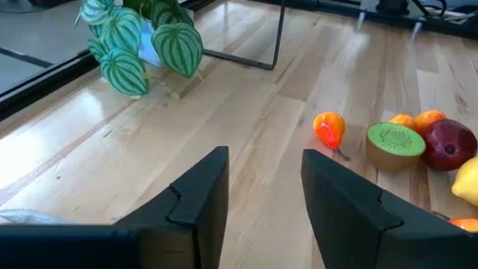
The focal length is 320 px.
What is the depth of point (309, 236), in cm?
23.5
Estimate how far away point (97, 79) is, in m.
0.400
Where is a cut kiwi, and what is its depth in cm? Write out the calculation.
Pixel: (395, 143)
Opposite edges: (366, 147), (424, 147)
Size in pixels = 424 − 366 = 58 px
Physical size ≈ 4.9 cm
Distance from the camera = focal length × physical size / size in pixels = 320 × 4.9 / 58 = 27.0 cm
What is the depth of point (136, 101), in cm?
36.5
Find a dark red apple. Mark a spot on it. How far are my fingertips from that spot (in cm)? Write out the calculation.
Where the fingertips would meet: pixel (267, 168), depth ≈ 11.0 cm
Dark red apple: pixel (449, 137), depth ≈ 28.2 cm
Ahead = object depth − fingertip depth = 28.2 − 11.0 = 17.2 cm
Right of the fingertips ≈ 18.0 cm
Down from the fingertips ≈ 0.3 cm
Total distance = √(ahead² + right² + down²) = √(17.2² + 18.0² + 0.3²) = 24.9 cm
